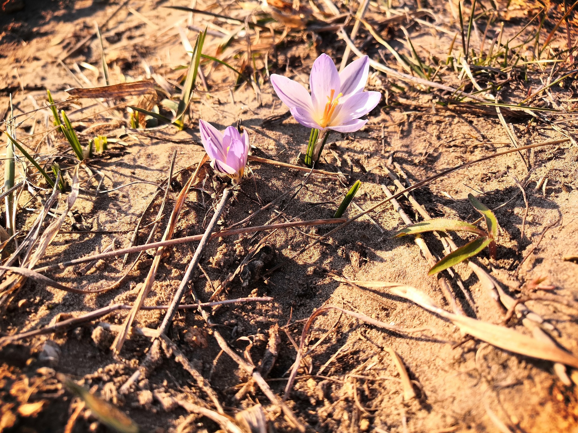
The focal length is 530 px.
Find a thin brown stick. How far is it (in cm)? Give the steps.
Location: (190, 239)
Edge pixels: (36, 269), (345, 218)
Size in the image = √((345 − 36)² + (269 − 218)²) = 313 px
Physical size ≈ 14.5 cm
Depth = focal length × physical size / size in the image = 530 × 14.5 / 313 = 24.6 cm
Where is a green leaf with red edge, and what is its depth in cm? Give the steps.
Location: (440, 227)
Edge pixels: (393, 235), (485, 232)
Size in the image = √((485 − 393)² + (235 − 232)²) = 92 px
Physical size ≈ 4.2 cm
Depth = focal length × physical size / size in the image = 530 × 4.2 / 92 = 24.2 cm
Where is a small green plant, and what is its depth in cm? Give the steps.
Location: (459, 227)
Edge pixels: (395, 236), (497, 231)
Size in the image = √((497 − 395)² + (236 − 231)²) = 102 px
Physical size ≈ 4.6 cm
Depth = focal length × physical size / size in the image = 530 × 4.6 / 102 = 23.9 cm
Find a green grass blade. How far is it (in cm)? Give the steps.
Location: (10, 177)
Edge pixels: (10, 235), (11, 94)
Size in the image = √((11 − 10)² + (235 − 94)²) = 141 px
Physical size ≈ 7.2 cm
Depth = focal length × physical size / size in the image = 530 × 7.2 / 141 = 27.1 cm
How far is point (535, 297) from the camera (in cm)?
21.2
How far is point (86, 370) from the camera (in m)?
0.203
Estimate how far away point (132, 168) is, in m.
0.287
